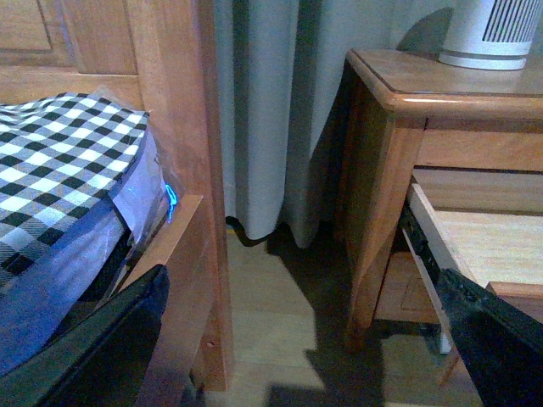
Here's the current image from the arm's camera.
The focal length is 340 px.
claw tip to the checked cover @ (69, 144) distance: 0.240 metres
